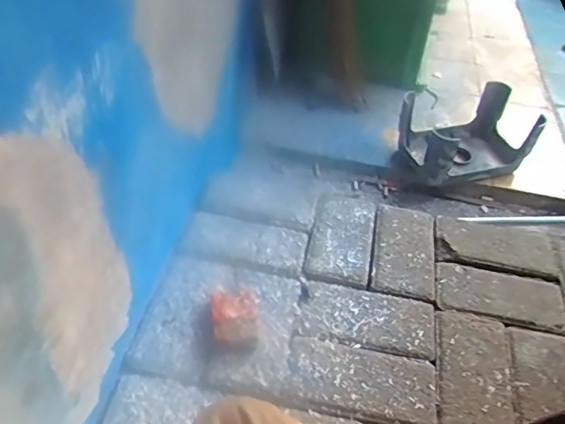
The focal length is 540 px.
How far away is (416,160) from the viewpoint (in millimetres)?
1267

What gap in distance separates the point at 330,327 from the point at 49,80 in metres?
0.518

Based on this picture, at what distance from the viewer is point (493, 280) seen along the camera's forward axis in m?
0.906

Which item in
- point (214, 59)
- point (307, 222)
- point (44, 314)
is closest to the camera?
point (44, 314)

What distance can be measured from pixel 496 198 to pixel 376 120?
1.134ft

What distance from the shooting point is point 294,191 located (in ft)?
3.571

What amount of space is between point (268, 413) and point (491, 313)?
44.9 cm

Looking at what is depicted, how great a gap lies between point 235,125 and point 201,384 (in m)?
0.642

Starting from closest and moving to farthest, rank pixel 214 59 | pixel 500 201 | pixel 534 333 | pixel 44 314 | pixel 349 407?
pixel 44 314, pixel 349 407, pixel 534 333, pixel 214 59, pixel 500 201

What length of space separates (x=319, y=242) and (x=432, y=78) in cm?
89.4

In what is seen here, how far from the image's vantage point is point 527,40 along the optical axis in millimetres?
1993

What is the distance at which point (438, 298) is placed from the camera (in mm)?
866

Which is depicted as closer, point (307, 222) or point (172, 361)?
point (172, 361)

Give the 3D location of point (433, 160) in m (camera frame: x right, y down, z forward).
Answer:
(0.319, -0.109, 1.131)

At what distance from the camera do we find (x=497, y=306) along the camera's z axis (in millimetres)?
863

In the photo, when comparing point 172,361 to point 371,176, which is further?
point 371,176

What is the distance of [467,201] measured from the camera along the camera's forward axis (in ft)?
4.077

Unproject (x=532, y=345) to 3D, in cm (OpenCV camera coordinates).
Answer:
(38.1, 20.2, 81.7)

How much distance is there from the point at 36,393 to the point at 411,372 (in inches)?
19.11

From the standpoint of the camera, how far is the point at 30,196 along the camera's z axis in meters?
0.461

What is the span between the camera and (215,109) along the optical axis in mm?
1168

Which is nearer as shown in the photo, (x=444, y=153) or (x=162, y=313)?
(x=162, y=313)

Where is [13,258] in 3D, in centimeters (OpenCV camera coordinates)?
(-22.6, 3.9, 45.0)
